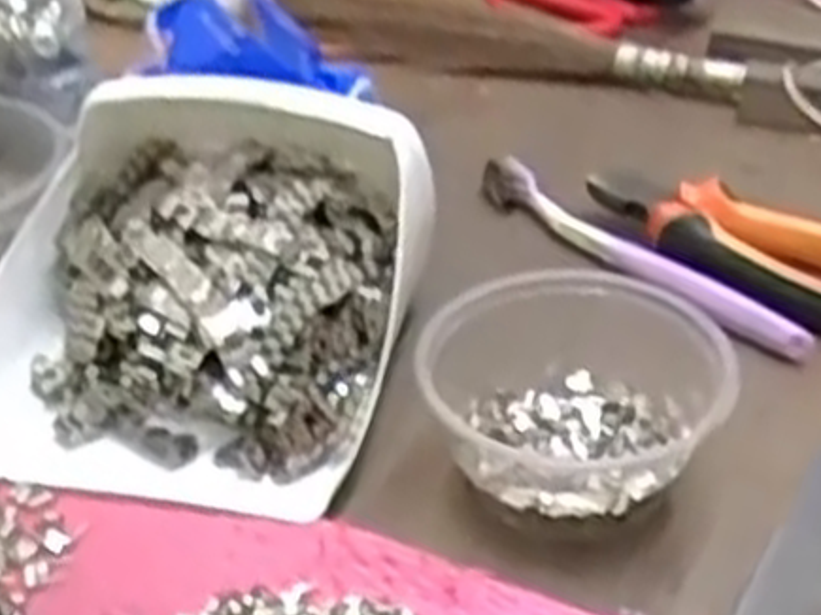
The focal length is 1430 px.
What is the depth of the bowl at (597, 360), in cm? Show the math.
Edges: (415, 380), (739, 380)
Real size across the line of sight ≈ 11.5 cm
Size in the image = 739 − 415 = 324 px
Depth = focal length × real size ÷ size in the image = 1430 × 11.5 ÷ 324 = 50.8 cm
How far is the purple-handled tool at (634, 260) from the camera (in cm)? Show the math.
Edges: (484, 170), (806, 359)
Real size across the line of sight ≈ 16.1 cm
Size in the image = √((806 − 484)² + (359 − 170)²) = 373 px
Depth = focal length × real size ÷ size in the image = 1430 × 16.1 ÷ 373 = 61.7 cm
